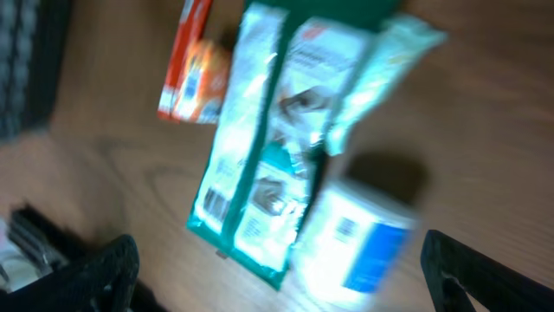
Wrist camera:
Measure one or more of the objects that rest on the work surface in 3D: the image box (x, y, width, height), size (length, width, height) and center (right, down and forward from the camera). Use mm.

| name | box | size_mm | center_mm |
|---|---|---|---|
| green and white packet | [326, 14, 120, 142] | [136, 37, 38] | [81, -61, 243] |

